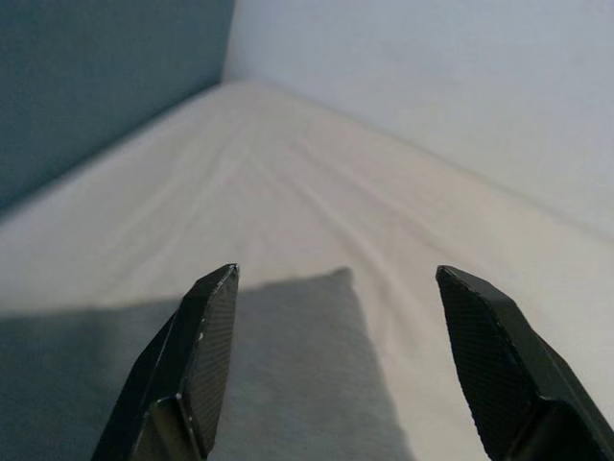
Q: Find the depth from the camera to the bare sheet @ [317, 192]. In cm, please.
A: ~61.4 cm
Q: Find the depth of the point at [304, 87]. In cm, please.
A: ~86.9 cm
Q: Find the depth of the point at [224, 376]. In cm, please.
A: ~9.2 cm
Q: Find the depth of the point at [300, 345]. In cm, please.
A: ~33.0 cm
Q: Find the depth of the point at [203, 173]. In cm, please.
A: ~55.9 cm
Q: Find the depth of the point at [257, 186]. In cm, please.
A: ~57.7 cm
